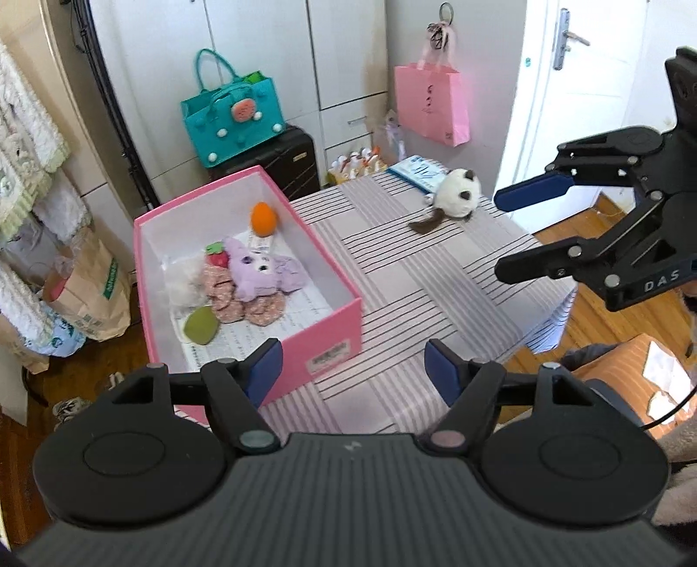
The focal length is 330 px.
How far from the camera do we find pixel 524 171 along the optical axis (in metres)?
1.016

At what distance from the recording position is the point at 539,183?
0.183m

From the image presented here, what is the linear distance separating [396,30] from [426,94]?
349 millimetres

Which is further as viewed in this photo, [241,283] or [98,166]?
[98,166]

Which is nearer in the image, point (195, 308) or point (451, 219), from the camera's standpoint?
point (195, 308)

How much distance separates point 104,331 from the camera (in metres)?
0.891

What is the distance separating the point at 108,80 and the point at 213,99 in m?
0.323

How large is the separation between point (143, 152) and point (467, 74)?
110.3 centimetres

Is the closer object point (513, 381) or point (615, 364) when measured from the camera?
point (513, 381)

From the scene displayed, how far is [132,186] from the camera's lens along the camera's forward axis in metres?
1.117

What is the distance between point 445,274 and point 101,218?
1274mm

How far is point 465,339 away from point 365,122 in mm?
1224

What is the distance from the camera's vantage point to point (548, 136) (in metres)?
0.929

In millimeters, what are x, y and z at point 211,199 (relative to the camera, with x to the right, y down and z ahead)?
(-204, -102, 439)

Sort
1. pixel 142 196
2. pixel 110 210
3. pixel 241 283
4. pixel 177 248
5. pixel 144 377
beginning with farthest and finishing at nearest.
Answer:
1. pixel 142 196
2. pixel 110 210
3. pixel 177 248
4. pixel 241 283
5. pixel 144 377

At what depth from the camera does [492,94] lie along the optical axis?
2.739 ft

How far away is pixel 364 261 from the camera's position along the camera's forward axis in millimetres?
463

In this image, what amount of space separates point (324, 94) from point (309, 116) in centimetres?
10.5

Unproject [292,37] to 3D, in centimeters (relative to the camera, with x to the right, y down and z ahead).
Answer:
(-20.6, -80.8, 90.9)

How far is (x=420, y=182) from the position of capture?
56.2 cm

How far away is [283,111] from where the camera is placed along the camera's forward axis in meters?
1.099

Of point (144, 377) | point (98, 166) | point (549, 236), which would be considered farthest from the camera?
point (549, 236)

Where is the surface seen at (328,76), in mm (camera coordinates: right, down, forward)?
(-87, -743, 1099)
